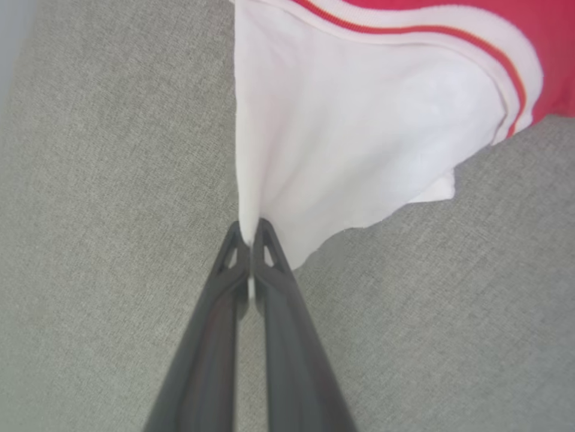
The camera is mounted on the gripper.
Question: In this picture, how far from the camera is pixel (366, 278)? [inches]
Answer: 6.5 inches

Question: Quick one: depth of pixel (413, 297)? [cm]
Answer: 16.5 centimeters

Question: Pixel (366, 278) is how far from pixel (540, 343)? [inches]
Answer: 4.0 inches

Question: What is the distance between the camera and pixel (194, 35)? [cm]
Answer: 16.2 centimeters

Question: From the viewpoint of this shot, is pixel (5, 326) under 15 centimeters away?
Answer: No

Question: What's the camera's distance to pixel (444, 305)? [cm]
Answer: 16.5 centimeters

